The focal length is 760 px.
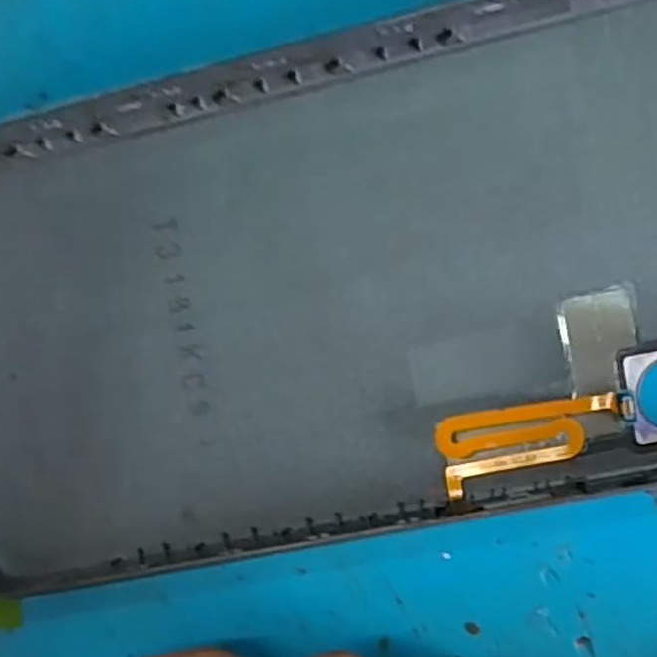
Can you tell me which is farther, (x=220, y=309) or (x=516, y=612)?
(x=220, y=309)

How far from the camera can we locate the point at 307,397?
12.9 centimetres

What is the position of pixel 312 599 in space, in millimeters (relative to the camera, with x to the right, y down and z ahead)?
(-3, 46, 126)

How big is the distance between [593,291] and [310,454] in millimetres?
53

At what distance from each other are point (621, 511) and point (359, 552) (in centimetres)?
4.4

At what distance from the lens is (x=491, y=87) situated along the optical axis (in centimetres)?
12.5

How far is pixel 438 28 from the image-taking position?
0.416ft

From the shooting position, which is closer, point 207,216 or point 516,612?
point 516,612

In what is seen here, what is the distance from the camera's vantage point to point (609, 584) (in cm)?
11.1

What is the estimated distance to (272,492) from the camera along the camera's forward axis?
0.422ft

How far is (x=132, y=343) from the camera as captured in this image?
139 mm

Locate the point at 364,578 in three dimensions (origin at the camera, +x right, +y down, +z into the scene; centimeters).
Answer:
(0.6, 4.2, 12.4)

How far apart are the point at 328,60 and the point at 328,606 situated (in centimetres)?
8.7

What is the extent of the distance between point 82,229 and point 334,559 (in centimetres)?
7.0

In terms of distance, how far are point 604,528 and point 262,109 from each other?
0.087 metres

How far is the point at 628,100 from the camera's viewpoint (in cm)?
11.8

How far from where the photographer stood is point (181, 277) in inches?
5.42

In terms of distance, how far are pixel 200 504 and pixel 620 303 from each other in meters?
0.077

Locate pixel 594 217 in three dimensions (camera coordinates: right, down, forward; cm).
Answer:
(4.1, -1.7, 11.8)

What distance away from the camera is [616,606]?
111 mm
